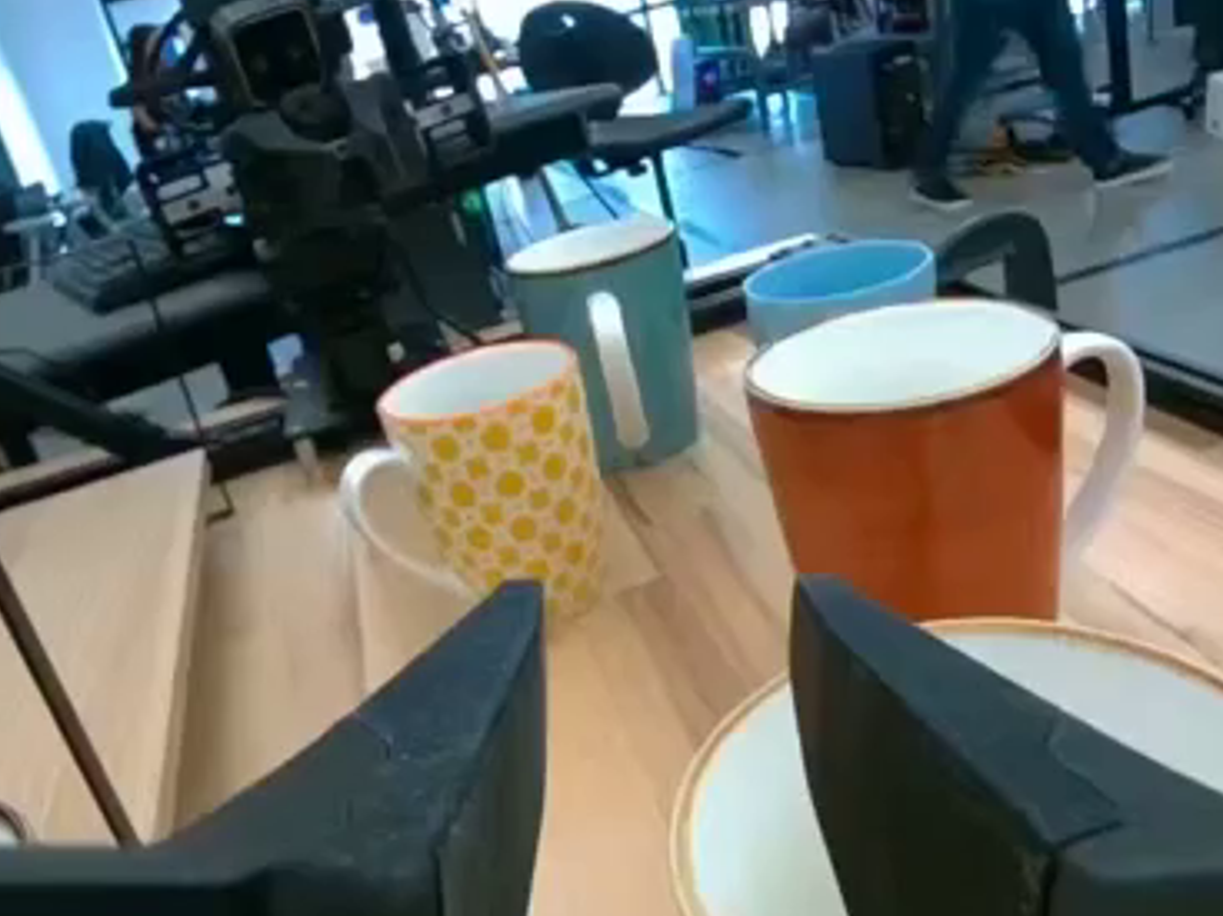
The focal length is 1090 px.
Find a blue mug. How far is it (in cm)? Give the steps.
Location: (598, 278)
Endpoints: (587, 229), (639, 463)
Size in pixels = sqrt((639 - 587)^2 + (463 - 229)^2) = 240 px
Real size: about 12.9 cm
Distance = focal length * real size / size in pixels = 1090 * 12.9 / 240 = 58.6 cm
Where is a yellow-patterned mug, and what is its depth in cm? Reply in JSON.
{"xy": [488, 421], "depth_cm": 41.7}
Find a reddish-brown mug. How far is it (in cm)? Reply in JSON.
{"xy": [908, 398], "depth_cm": 30.2}
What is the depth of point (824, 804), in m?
0.095
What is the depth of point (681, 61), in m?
4.677
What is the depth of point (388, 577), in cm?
54.1
